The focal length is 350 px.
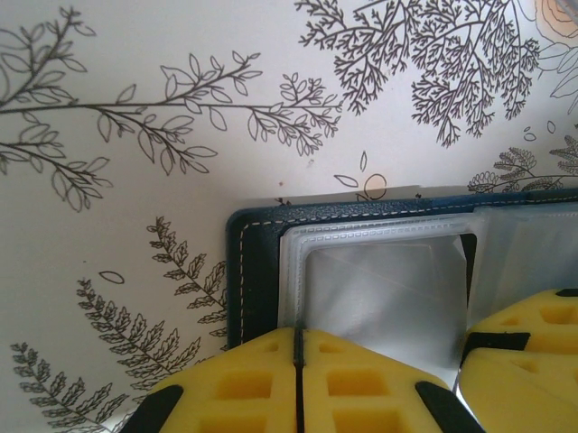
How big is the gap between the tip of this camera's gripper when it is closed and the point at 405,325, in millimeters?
35

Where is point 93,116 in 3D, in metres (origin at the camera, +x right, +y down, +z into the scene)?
(-0.037, -0.019, 0.065)

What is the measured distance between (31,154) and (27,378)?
0.157 ft

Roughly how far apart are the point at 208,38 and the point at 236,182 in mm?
30

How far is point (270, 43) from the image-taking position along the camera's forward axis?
74mm

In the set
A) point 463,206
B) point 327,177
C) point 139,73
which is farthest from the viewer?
point 463,206

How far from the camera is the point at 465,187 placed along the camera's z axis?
0.359 ft

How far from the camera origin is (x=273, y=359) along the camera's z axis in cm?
7.3

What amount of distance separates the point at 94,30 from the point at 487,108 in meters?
0.102

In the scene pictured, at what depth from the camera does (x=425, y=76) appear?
0.302 feet

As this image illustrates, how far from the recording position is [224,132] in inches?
2.98

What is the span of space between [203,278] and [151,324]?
0.63 inches

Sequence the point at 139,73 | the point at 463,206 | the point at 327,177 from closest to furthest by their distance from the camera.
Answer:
the point at 139,73 < the point at 327,177 < the point at 463,206

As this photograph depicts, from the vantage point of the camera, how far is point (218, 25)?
2.72 inches

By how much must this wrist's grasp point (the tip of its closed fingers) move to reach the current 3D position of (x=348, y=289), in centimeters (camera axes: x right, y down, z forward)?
(1.4, -1.4, 0.3)

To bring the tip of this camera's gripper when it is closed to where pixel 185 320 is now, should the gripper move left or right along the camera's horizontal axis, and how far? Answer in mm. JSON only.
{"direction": "left", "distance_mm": 28}

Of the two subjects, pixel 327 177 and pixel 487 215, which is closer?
pixel 327 177

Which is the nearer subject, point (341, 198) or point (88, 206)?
point (88, 206)

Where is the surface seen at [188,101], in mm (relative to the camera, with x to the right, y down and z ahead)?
(-21, -23, 71)

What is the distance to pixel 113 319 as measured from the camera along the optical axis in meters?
0.078

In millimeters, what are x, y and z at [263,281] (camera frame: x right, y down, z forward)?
(-7, 16, 87)

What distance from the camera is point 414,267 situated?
104mm

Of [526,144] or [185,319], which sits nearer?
[185,319]

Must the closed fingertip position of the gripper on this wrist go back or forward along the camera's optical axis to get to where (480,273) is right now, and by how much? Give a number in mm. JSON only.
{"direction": "forward", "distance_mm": 23}

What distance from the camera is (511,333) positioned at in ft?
0.332

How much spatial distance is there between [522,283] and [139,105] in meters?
0.136
